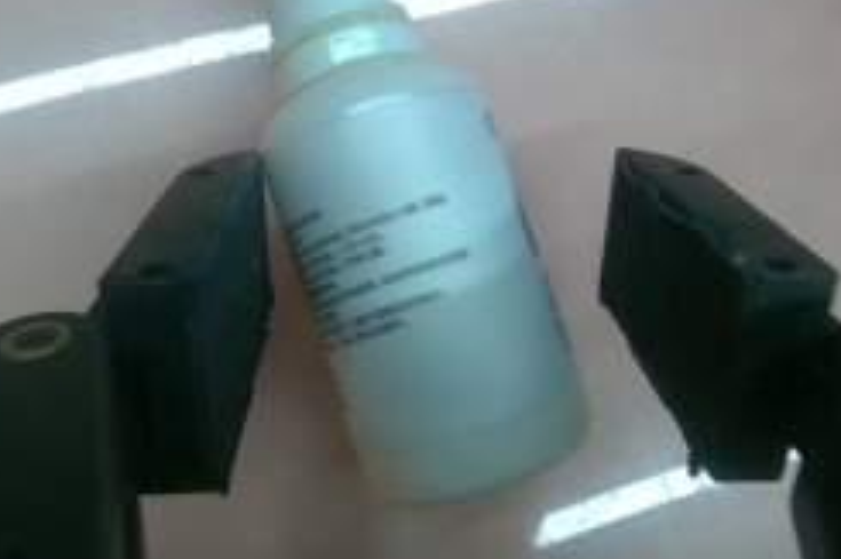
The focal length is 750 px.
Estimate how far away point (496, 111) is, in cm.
11.9
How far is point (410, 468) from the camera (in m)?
0.083
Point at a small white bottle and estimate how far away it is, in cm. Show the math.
Pixel: (410, 245)
Opposite edges: (283, 219), (498, 147)
Size in pixels = √((498 - 283)² + (219 - 147)²) = 227 px
True size ≈ 2.6 cm
Distance = focal length × true size / size in pixels = 750 × 2.6 / 227 = 8.6 cm
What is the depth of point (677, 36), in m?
0.123
